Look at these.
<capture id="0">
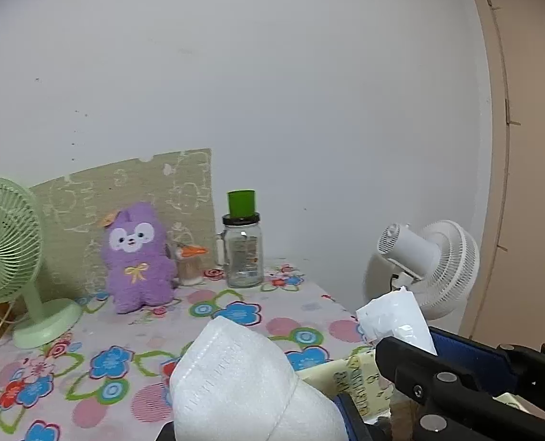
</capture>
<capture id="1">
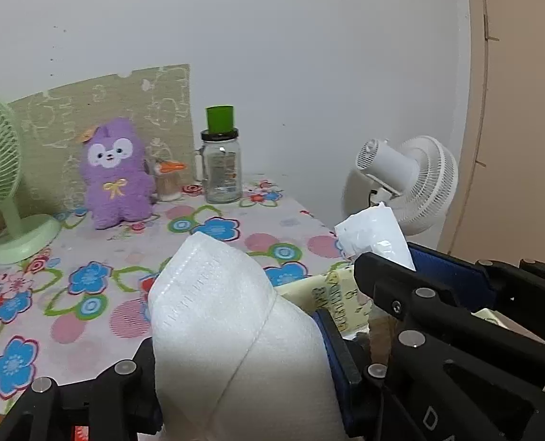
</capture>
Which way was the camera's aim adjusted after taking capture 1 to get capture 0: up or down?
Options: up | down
up
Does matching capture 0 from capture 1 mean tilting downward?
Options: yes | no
no
